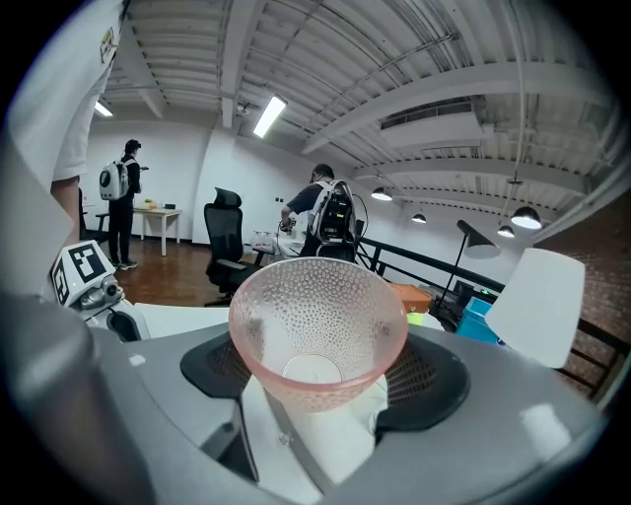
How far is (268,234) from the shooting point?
3.488m

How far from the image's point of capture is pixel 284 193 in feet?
11.815

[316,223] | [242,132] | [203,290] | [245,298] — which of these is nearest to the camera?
[245,298]

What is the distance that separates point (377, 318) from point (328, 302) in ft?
0.111

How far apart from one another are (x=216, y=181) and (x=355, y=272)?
145.82 inches

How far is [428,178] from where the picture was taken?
334.3 centimetres

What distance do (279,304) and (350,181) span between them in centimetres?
474.9

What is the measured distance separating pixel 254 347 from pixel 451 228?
5.750 metres

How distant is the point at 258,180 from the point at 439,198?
5.189 meters

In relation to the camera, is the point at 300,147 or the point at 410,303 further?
the point at 300,147

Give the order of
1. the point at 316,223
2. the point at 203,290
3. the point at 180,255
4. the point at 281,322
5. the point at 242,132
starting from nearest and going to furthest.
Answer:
the point at 281,322
the point at 316,223
the point at 203,290
the point at 180,255
the point at 242,132

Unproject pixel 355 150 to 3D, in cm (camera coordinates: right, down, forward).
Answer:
(94.5, -251.6, 329.3)

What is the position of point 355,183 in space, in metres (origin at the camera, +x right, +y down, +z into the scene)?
(1.160, -2.049, 4.318)

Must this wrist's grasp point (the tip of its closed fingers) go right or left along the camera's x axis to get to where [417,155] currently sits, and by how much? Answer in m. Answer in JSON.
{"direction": "right", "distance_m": 2.219}

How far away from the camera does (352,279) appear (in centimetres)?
9.5

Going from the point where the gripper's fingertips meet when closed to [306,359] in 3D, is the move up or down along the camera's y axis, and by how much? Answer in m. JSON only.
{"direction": "down", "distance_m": 0.035}

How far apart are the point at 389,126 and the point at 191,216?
4277 mm

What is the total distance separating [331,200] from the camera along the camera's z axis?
3.137 feet

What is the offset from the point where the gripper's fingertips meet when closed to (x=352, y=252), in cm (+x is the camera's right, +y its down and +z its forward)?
(24.6, -3.3, 90.5)

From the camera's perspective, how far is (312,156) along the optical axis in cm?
361.3

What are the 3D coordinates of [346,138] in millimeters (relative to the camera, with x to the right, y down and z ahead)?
(639, -2490, 2843)

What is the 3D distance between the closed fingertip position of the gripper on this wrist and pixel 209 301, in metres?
1.928

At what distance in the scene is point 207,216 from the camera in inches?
39.66

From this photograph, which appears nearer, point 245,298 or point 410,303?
point 245,298

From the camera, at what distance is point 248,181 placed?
10.192 ft

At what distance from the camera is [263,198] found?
3395mm

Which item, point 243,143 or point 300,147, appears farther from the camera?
point 300,147
